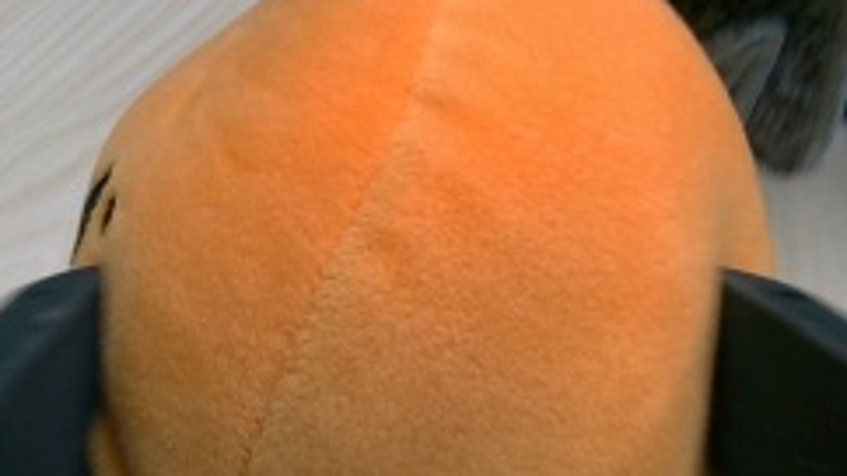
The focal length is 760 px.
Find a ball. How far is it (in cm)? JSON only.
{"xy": [414, 295], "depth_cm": 6.9}
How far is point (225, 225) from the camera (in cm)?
7.6
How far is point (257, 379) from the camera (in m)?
0.070
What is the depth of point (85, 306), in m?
0.081
